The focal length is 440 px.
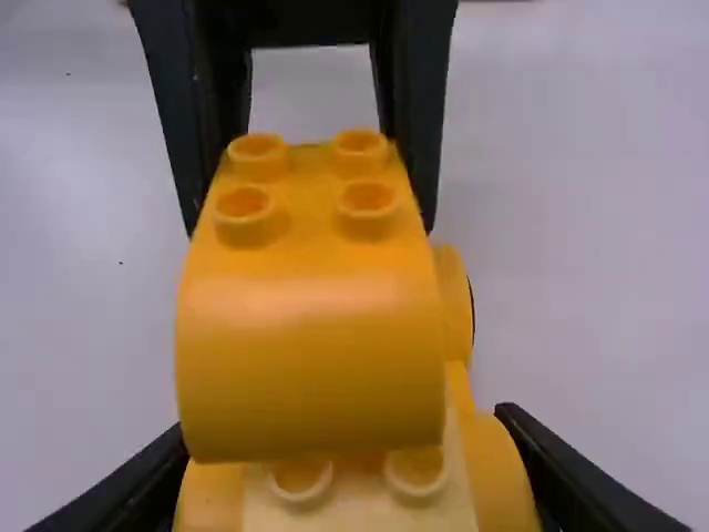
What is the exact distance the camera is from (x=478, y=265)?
14.6 centimetres

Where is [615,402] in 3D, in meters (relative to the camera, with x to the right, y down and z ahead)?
(0.067, 0.034, 0.111)

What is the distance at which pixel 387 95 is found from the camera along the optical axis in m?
0.100

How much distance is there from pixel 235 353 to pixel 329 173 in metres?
0.034

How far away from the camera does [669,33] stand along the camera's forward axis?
30.3 centimetres

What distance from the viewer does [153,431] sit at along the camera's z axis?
107 mm

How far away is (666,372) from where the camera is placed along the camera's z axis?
11.7 centimetres

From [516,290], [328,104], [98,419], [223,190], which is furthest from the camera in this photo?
[328,104]

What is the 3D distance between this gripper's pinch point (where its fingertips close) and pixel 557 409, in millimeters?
53

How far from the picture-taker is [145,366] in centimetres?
12.0

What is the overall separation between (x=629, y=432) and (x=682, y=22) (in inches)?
13.98

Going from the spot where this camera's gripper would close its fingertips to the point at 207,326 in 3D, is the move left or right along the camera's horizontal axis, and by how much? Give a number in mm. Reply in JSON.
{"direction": "left", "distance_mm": 18}

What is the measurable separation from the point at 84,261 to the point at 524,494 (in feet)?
0.493

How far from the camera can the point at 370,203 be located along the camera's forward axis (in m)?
0.062

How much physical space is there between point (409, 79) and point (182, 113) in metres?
0.038

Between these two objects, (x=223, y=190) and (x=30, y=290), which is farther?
(x=30, y=290)

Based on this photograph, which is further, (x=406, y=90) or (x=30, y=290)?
(x=30, y=290)

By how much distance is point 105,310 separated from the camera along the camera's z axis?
0.438ft

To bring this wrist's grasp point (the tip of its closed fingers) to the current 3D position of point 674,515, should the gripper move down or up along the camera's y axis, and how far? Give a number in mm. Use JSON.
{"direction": "down", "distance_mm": 18}

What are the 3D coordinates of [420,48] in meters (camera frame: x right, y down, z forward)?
(0.011, -0.038, 0.073)

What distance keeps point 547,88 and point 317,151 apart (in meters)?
0.217

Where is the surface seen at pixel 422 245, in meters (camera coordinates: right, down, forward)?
(0.009, -0.003, 0.057)

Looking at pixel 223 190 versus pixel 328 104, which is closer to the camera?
pixel 223 190

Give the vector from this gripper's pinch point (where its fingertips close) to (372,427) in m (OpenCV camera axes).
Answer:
(0.001, -0.016, -0.042)

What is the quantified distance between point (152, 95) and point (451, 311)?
22.4cm

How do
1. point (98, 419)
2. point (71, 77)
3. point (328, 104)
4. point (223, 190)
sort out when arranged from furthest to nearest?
point (71, 77) > point (328, 104) > point (98, 419) > point (223, 190)

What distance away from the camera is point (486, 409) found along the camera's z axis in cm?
11.0
